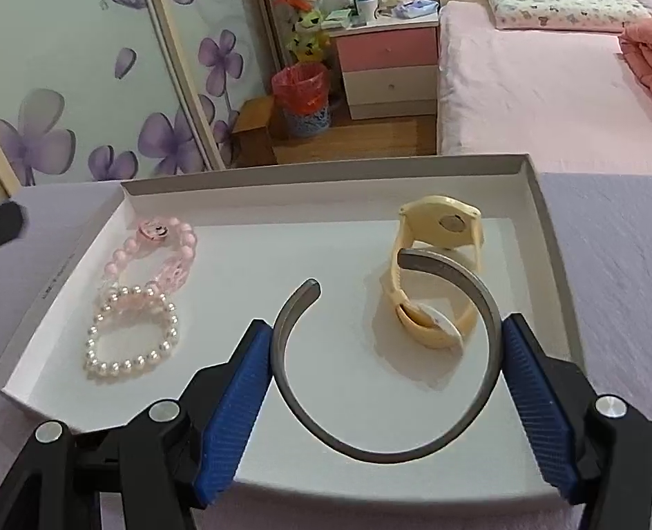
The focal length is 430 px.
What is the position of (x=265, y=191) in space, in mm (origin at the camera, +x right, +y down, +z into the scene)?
(-45, -53, 306)

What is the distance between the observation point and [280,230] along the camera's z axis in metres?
0.29

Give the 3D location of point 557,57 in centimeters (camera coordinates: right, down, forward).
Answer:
(70.6, -63.7, 106.6)

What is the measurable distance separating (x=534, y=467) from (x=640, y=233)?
16.8 centimetres

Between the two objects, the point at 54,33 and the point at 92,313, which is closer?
the point at 92,313

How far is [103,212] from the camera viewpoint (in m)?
0.32

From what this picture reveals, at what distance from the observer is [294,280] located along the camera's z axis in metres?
0.26

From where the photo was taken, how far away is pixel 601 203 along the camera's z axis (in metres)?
0.24

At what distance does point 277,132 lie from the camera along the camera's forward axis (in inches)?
71.13

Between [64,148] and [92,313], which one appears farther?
[64,148]

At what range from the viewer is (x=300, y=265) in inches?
10.45

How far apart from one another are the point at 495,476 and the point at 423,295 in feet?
0.32

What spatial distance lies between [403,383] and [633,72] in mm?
1295

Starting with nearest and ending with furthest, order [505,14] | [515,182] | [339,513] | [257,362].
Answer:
[257,362], [339,513], [515,182], [505,14]

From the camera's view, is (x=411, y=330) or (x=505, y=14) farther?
(x=505, y=14)

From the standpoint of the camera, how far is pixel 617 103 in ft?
2.77

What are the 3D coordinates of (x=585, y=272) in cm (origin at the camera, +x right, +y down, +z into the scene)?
(14.5, 0.8, 21.0)

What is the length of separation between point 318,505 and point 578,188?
256mm

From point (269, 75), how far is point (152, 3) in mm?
926

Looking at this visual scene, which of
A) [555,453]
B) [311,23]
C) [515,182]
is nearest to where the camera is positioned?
[555,453]

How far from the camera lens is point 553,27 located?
1218 mm

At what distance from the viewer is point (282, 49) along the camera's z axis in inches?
81.18

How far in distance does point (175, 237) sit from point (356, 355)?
172mm
